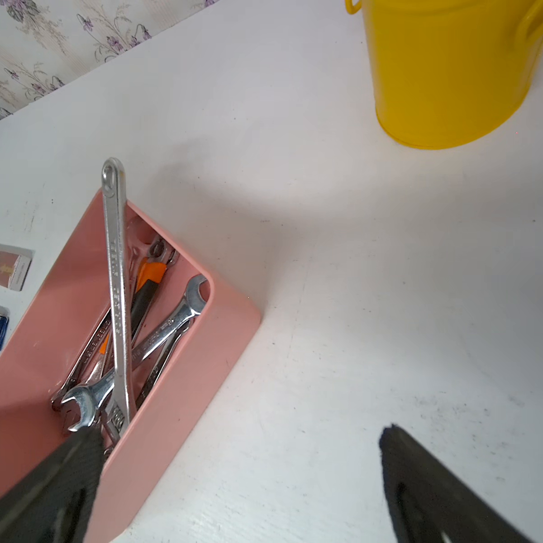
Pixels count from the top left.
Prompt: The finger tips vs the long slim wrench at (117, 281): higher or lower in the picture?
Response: lower

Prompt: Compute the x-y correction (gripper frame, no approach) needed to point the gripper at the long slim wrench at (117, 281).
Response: 0.093m to the left, 0.030m down

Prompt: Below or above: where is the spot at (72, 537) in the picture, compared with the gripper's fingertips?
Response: below

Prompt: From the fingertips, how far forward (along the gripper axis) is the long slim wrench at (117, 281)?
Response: 0.154m

